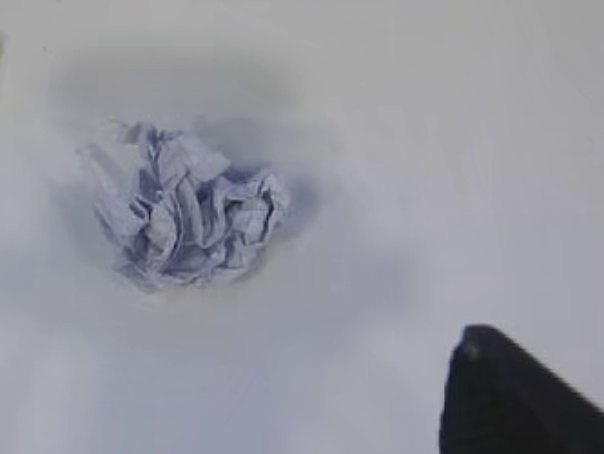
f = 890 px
what depth is the crumpled waste paper at <185, 207> at
Tell me briefly. (Use "None" if it's out of view.)
Looks like 32.6 cm.
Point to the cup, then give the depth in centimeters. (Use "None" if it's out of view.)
None
